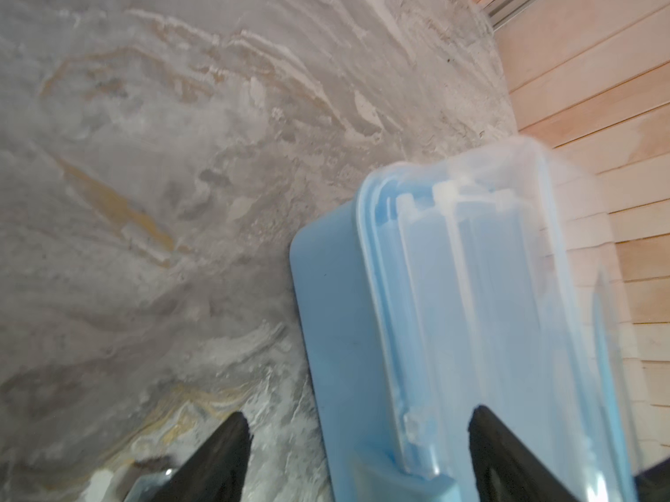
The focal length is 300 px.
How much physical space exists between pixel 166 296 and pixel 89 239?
0.111ft

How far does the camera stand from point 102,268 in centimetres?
12.4

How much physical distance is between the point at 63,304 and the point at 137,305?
0.02 metres

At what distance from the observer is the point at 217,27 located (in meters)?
0.17

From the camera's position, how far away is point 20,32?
0.401 ft

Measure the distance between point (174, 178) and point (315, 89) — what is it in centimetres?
11.7

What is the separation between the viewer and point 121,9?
0.475 feet

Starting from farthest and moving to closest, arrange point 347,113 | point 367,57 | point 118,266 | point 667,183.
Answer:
point 667,183 > point 367,57 > point 347,113 > point 118,266

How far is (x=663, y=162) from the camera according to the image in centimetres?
43.3

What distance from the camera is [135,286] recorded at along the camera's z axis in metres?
0.13

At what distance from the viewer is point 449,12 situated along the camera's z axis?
1.310 ft

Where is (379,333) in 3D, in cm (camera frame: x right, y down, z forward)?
(1.8, 3.2, 12.0)

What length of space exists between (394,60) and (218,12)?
0.17m

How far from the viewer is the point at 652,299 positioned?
0.47 m

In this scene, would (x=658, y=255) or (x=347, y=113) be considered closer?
(x=347, y=113)

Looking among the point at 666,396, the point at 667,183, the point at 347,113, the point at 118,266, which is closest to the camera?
the point at 118,266

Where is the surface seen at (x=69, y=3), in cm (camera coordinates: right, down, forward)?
(-10.8, -9.5, 13.3)

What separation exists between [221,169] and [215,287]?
2.24 inches

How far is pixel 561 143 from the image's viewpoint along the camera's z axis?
0.52m

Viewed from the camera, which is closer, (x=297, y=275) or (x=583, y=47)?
(x=297, y=275)

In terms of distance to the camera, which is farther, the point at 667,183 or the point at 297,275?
the point at 667,183

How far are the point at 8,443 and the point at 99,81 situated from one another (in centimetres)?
12.8

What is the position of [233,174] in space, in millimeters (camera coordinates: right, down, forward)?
(-53, -37, 163)
